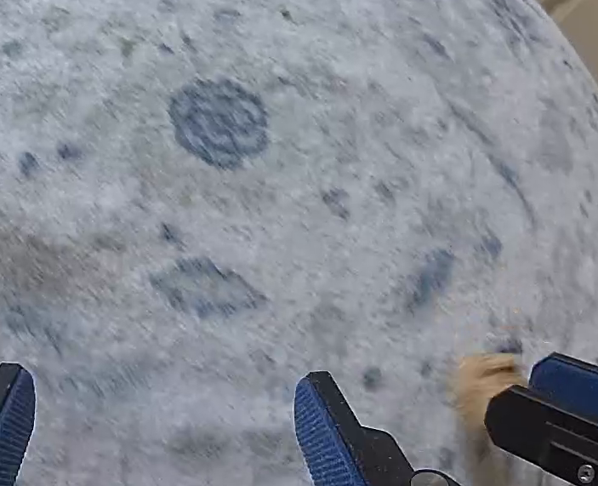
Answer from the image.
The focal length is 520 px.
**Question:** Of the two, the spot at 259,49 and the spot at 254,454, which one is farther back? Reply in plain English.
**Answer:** The spot at 259,49 lies farther out.

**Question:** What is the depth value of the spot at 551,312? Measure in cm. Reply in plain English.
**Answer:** I'd say 25.4 centimetres.

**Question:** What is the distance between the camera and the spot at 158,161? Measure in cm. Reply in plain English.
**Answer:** Around 18.8 centimetres.

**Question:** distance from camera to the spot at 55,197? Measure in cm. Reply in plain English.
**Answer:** About 16.6 centimetres.

